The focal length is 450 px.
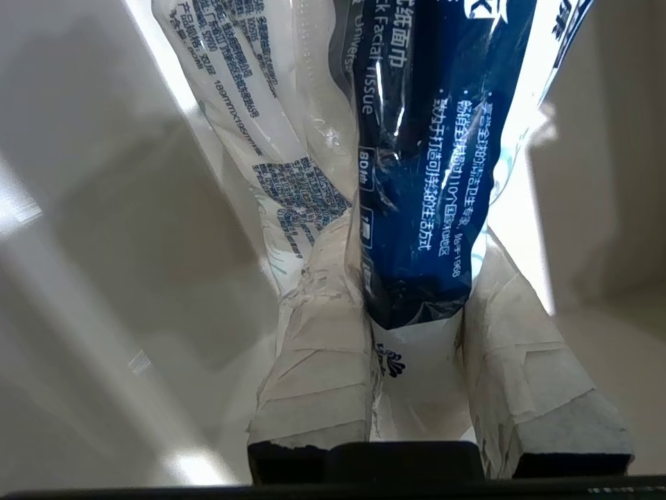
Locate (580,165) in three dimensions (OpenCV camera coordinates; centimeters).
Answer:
(16.0, -5.4, 27.5)

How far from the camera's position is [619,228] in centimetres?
29.2

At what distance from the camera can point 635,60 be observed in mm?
244

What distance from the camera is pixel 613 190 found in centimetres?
28.1

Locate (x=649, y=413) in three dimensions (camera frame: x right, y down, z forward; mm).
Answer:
(170, 88, 225)

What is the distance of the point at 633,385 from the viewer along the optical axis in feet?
0.798

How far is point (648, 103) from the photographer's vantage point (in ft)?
0.830

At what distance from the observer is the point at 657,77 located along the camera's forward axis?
0.798ft

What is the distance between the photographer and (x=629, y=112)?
25.8 cm

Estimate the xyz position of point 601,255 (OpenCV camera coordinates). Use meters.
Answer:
(0.191, 0.004, 0.301)

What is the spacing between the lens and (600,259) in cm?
30.2

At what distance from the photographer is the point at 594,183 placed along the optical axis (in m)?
0.280

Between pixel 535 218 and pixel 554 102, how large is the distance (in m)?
0.075
